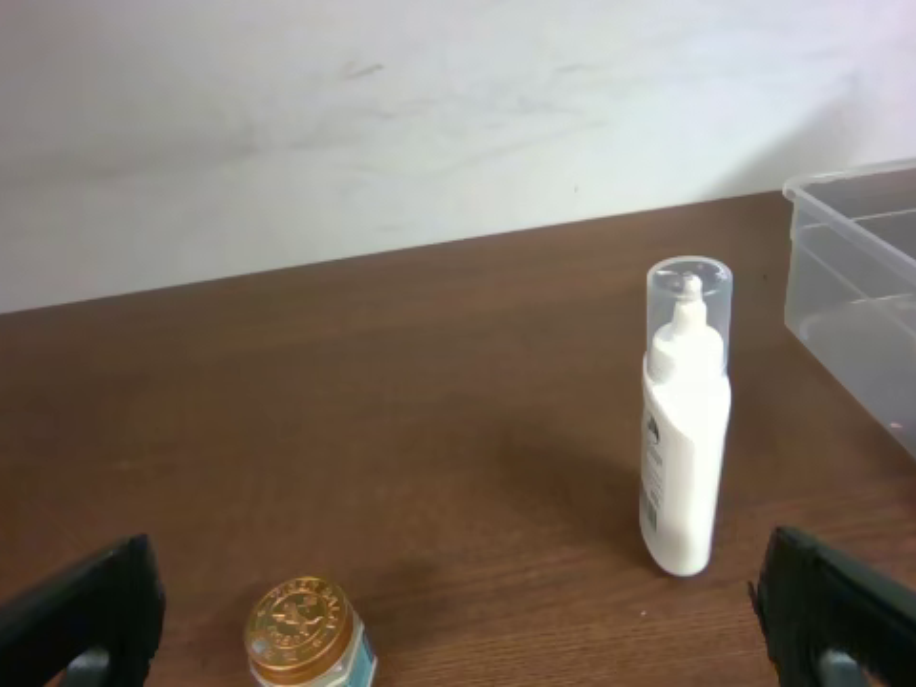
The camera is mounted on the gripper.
Input: With scissors working down from the picture's top, which of the jar at (306, 634) or the bottle at (686, 432) do they reach first?
Output: the bottle
Input: To put the bottle at (686, 432) at the image centre by turning the camera, should the camera turn right or left?
Output: right
Input: Cropping slivers off the image's lower edge, which object is lost sooner, the jar at (306, 634) or the bottle at (686, 432)?
Output: the jar
Input: Which side of the bottle at (686, 432), right or left as the camera sees it, would you poke so that it slides farther from the jar at (306, 634)?
Output: left
